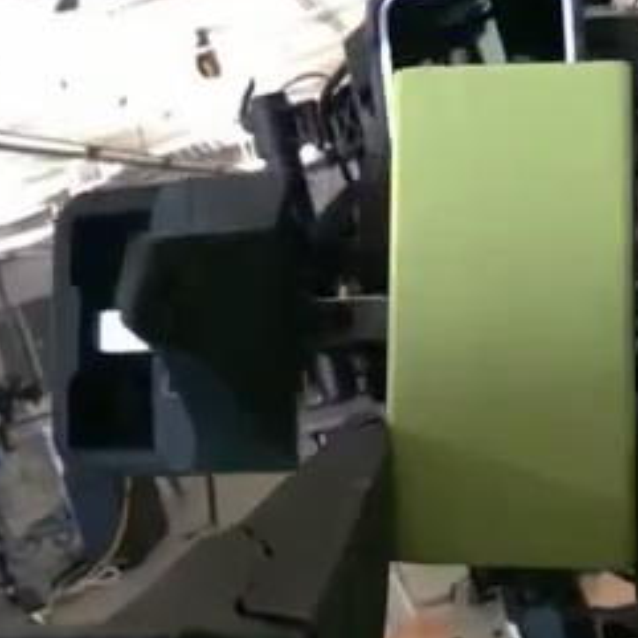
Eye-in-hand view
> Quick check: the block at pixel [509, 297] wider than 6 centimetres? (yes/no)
no
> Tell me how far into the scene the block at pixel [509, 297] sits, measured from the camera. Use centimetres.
9.5 centimetres
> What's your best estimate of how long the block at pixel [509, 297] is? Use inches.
2.2 inches
